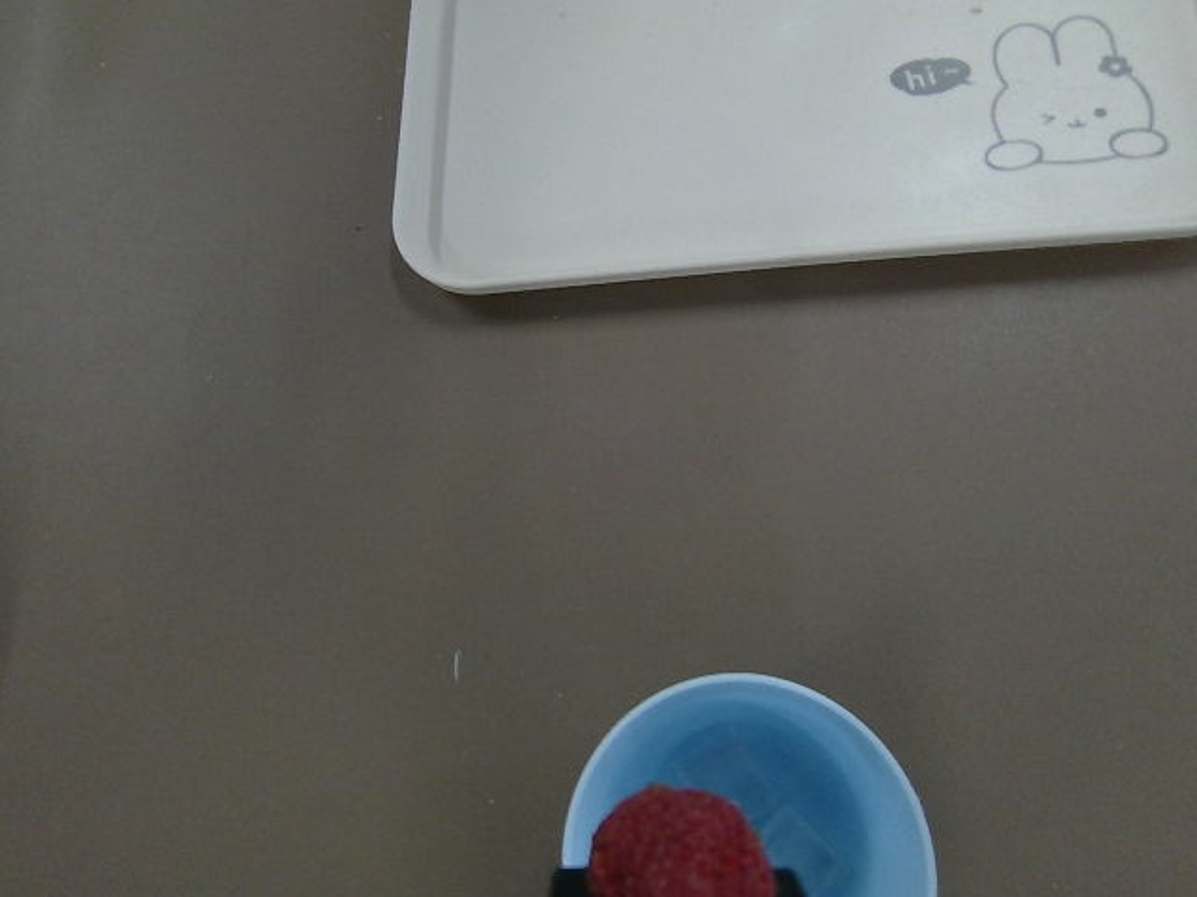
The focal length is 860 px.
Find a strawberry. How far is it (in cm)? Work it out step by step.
Position in the image: (677, 845)
Endpoints: (593, 840), (760, 840)
Size in pixels = 760 - 593 = 167 px
Real size ≈ 2.6 cm
Depth = focal length · real size / size in pixels = 860 · 2.6 / 167 = 13.4 cm
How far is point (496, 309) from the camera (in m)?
0.326
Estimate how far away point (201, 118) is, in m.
0.381
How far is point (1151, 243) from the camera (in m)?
0.290
